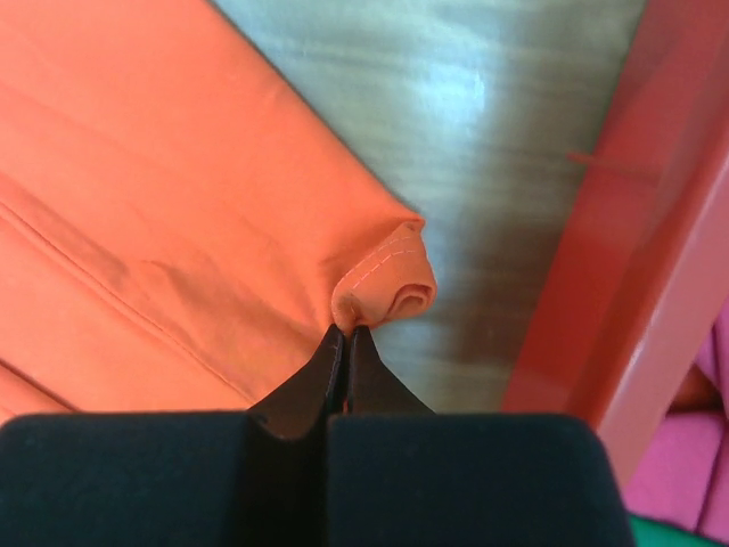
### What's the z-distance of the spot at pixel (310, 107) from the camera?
14.0 centimeters

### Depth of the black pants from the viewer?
I don't see the black pants anywhere in the frame.

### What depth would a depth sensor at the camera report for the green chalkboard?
I don't see a green chalkboard.

